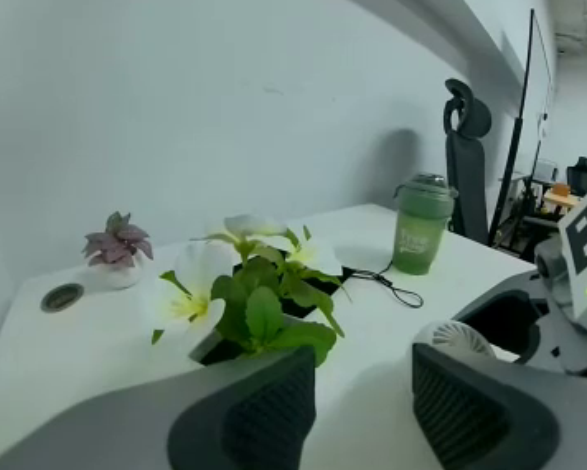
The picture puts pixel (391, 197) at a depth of 35.0 inches.
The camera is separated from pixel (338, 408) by 7.1 inches.
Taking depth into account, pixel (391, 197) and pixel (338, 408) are 33.0 inches apart.
